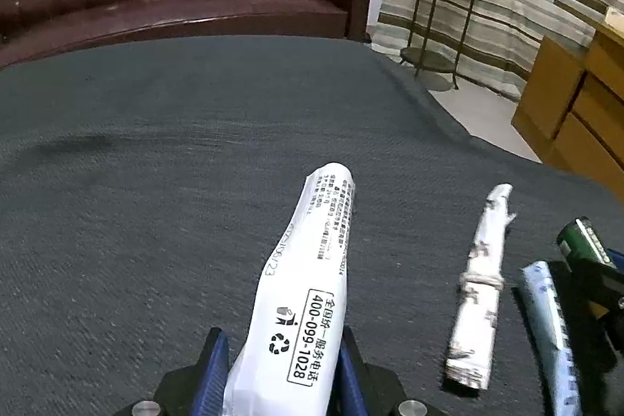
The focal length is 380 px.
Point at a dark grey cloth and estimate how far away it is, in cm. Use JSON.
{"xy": [48, 245], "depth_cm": 16.7}
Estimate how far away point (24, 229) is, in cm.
17.3
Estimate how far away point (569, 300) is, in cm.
15.5
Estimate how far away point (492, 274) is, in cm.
15.9
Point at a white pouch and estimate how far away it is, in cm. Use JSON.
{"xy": [279, 385], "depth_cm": 10.1}
